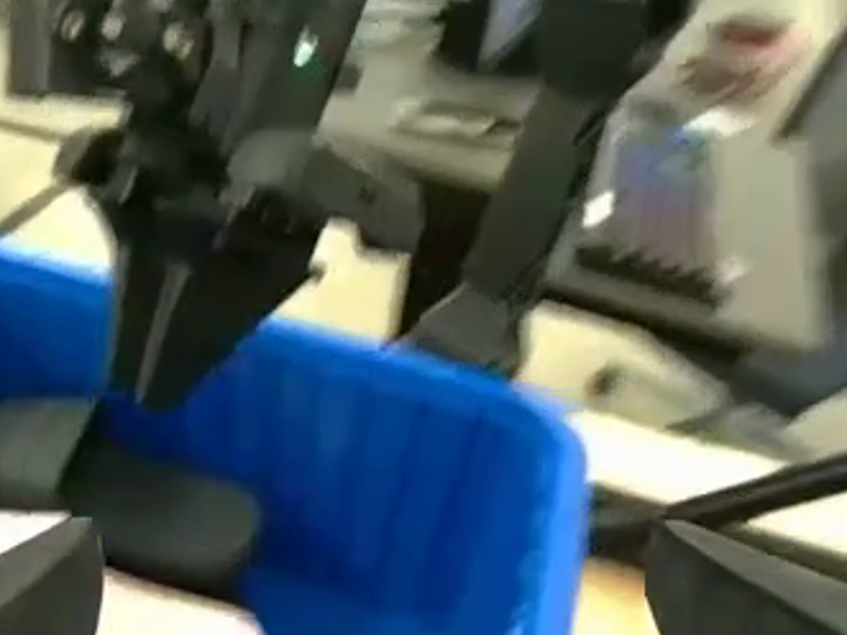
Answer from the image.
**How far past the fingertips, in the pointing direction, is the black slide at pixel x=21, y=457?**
0.36 meters more.

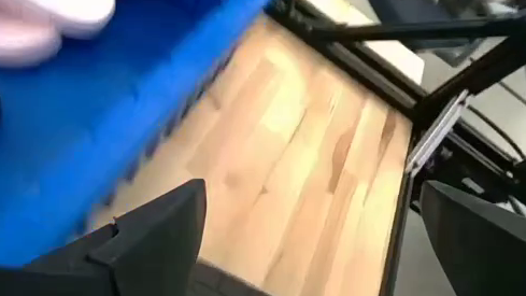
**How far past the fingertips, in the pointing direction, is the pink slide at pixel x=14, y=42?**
0.22 meters more.

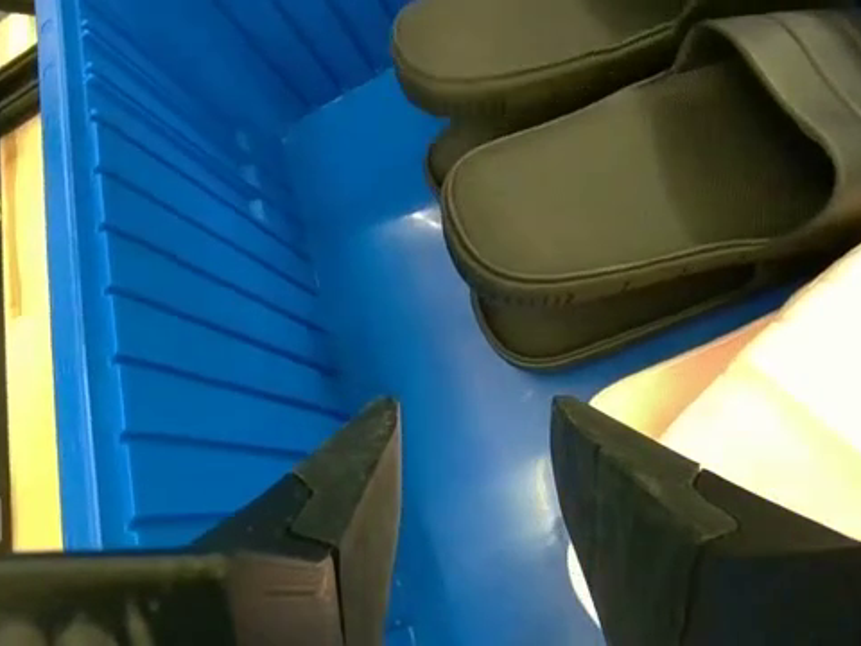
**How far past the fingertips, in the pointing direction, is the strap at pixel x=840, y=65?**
0.15 meters more.

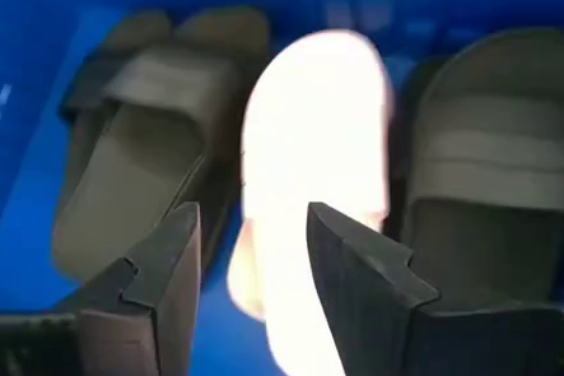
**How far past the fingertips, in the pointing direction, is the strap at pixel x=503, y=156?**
0.12 meters more.

